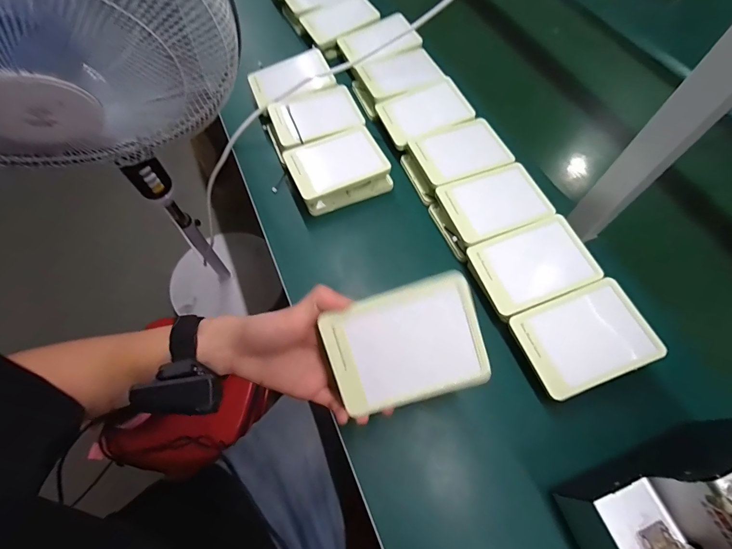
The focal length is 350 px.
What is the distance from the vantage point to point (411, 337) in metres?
0.315

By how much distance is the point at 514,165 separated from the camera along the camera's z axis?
501 millimetres

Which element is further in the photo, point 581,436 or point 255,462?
point 255,462

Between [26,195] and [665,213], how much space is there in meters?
1.064

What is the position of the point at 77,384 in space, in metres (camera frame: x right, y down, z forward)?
(-0.272, 0.104, 0.331)

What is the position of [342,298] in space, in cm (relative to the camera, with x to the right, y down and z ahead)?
(-2.1, 2.1, 31.1)

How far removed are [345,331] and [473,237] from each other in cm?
23.8

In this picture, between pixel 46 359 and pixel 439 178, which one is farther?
pixel 439 178

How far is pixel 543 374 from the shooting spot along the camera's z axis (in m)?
0.385

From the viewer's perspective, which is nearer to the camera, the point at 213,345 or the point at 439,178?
the point at 213,345

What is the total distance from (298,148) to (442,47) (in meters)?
0.367

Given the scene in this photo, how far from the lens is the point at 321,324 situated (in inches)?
12.19

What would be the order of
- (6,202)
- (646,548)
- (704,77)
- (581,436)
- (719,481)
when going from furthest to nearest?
1. (6,202)
2. (581,436)
3. (704,77)
4. (646,548)
5. (719,481)

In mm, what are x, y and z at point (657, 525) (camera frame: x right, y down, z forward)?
(237, 204, 285)

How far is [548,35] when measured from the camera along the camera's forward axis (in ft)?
2.395

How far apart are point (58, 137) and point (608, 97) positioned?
81.8 centimetres

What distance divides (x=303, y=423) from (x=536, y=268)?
0.516 meters

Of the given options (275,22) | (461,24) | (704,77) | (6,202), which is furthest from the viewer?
(275,22)

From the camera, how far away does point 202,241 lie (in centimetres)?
96.6

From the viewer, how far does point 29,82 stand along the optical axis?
0.299m

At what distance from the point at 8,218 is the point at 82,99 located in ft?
1.337

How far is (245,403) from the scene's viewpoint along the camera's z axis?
0.677 meters

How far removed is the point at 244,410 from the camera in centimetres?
67.2
